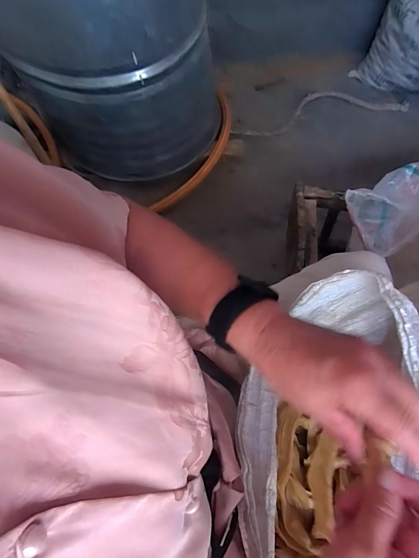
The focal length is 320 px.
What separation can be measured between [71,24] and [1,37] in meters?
0.201

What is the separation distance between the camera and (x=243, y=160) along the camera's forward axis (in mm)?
1202

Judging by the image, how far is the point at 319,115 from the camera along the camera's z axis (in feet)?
4.157

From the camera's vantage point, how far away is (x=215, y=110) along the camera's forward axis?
1178mm

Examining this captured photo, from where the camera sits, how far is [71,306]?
0.177 m

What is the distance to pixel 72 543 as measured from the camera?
0.477ft

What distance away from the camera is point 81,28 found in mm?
807

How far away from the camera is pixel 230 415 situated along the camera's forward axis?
1.198 ft

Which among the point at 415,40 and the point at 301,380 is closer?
the point at 301,380

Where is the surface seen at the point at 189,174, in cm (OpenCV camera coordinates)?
(-5.0, -33.2, 118.8)

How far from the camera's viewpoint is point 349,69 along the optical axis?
143.3 cm

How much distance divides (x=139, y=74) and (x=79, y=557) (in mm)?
974

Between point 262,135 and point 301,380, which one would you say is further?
point 262,135

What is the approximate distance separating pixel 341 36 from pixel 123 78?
3.501 ft

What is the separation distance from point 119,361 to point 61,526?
0.273 feet

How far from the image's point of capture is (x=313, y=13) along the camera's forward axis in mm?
1363

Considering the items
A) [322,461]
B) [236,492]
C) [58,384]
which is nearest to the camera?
[58,384]

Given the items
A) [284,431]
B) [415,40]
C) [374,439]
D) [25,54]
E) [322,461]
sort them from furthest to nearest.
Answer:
[415,40], [25,54], [284,431], [322,461], [374,439]

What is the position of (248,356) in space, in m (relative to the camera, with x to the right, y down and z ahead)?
(0.033, 0.065, 0.245)

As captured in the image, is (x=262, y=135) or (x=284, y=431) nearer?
(x=284, y=431)

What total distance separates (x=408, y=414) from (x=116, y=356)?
186 mm

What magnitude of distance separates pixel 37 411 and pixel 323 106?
4.682 feet

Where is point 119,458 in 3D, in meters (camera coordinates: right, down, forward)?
(-0.048, 0.101, 0.171)
